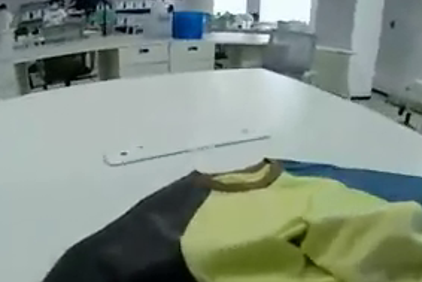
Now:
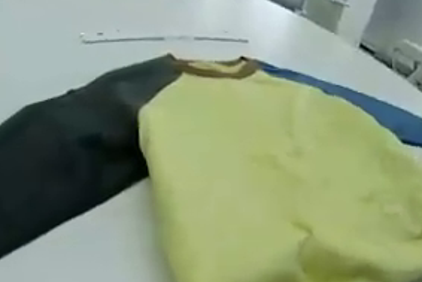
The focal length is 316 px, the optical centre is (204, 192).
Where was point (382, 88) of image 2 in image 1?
[402, 158]
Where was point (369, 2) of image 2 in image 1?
[372, 45]
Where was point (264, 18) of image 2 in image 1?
[279, 104]
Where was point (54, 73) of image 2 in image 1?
[88, 206]
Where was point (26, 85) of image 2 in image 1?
[62, 222]
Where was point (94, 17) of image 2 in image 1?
[115, 127]
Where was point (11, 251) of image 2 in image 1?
out of view
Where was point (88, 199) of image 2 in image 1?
out of view
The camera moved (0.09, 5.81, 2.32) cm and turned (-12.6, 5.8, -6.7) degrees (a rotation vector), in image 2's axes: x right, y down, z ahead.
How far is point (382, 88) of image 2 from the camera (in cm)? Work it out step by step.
Match in image 1: (402, 158)
Lens distortion: too large to triangulate
Depth by eye ≈ 53.1 cm
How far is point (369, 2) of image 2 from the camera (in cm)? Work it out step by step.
Match in image 1: (372, 45)
Lens distortion: too large to triangulate
Depth by eye ≈ 348.6 cm
